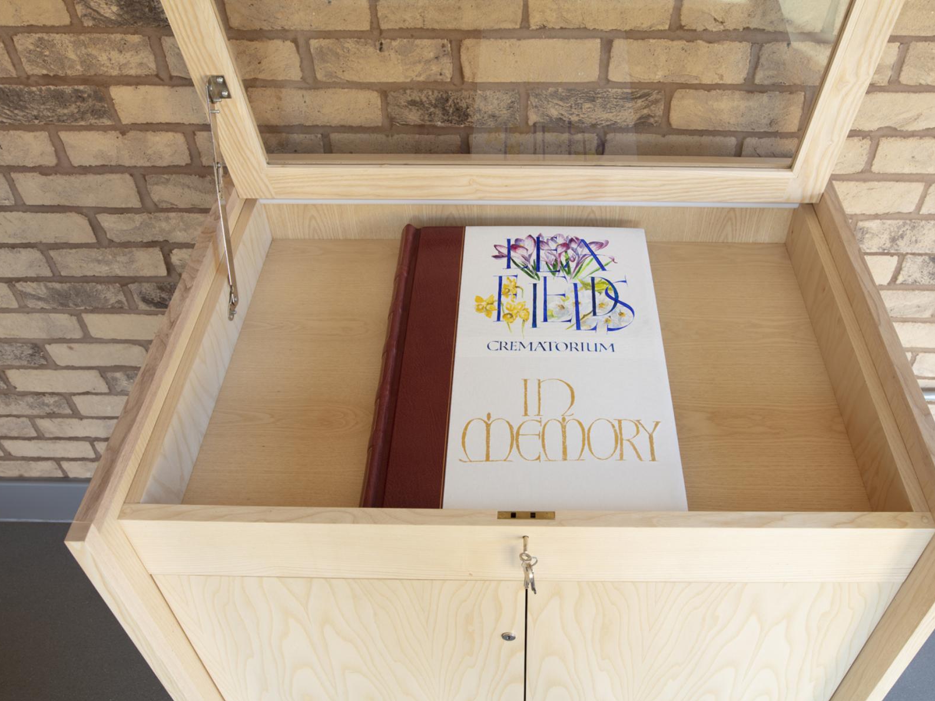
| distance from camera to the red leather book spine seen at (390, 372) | 4.1 ft |
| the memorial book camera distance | 4.0 ft |
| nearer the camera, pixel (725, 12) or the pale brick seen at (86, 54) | pixel (725, 12) |
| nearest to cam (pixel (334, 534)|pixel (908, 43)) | pixel (334, 534) |
